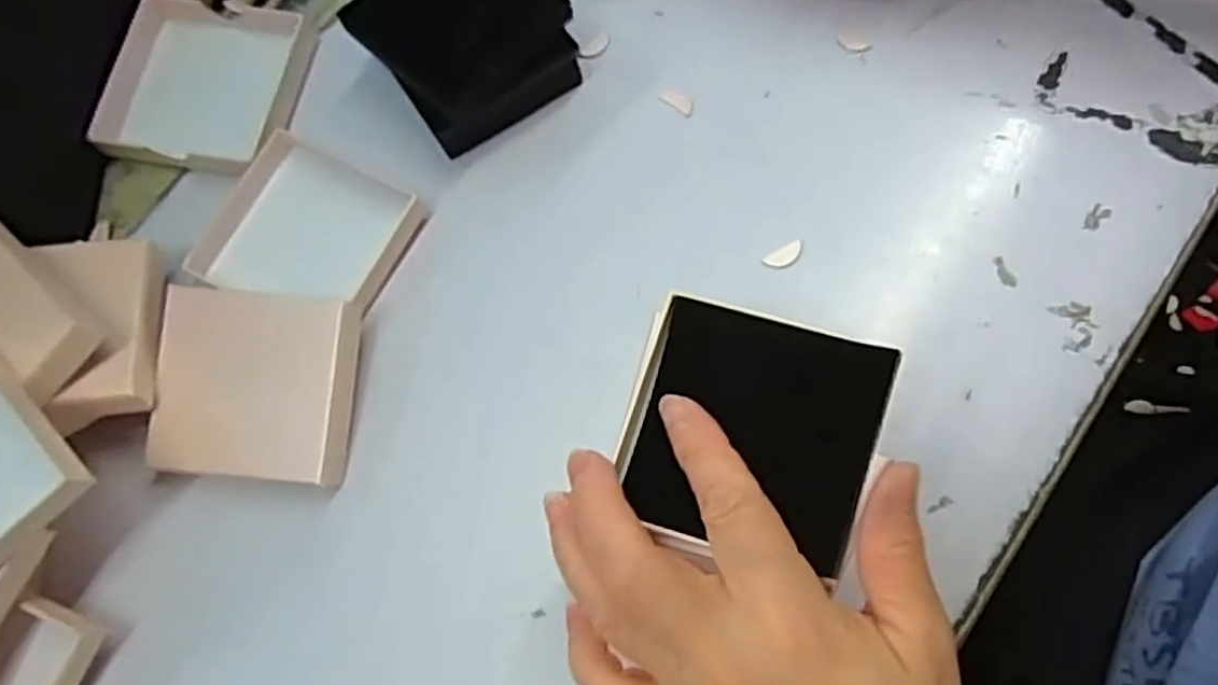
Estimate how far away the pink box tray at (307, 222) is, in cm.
34.6
